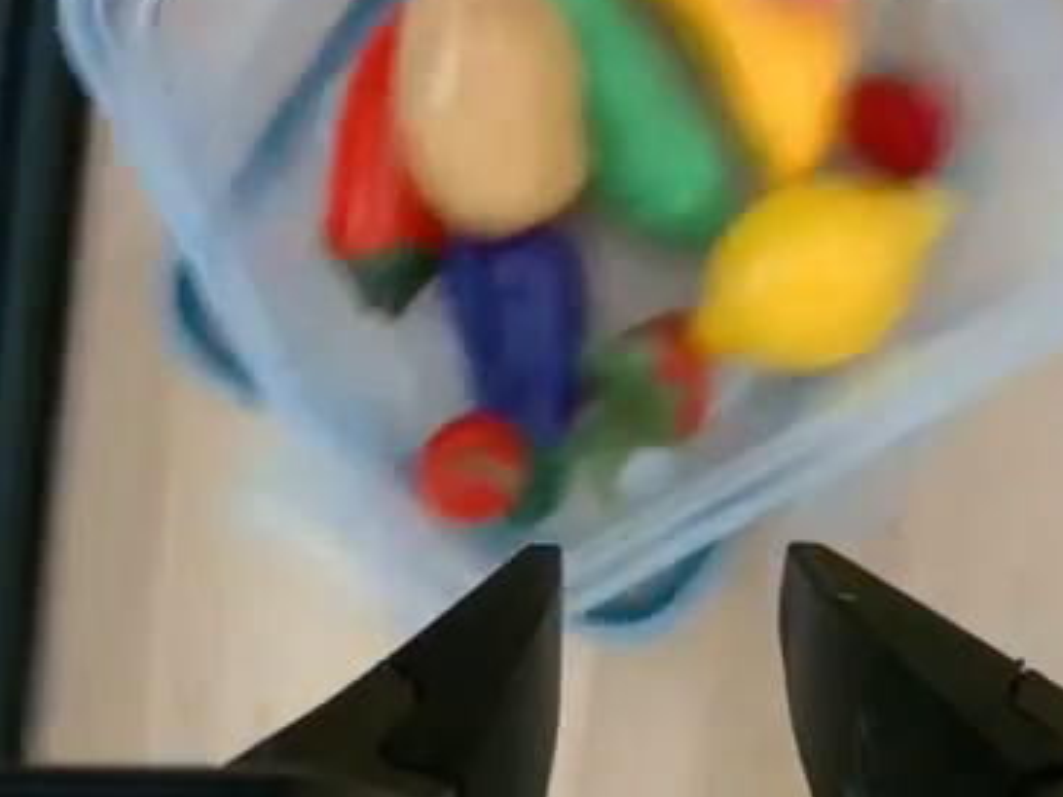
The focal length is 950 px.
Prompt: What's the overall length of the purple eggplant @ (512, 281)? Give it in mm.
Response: 46 millimetres.

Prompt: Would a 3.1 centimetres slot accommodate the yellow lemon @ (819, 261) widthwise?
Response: Nope.

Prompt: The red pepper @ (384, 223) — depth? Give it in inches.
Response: 8.5 inches.

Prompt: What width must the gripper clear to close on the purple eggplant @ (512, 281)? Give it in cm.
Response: 2.7 centimetres.

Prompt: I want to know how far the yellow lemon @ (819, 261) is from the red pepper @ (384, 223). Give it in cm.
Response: 9.7 centimetres.

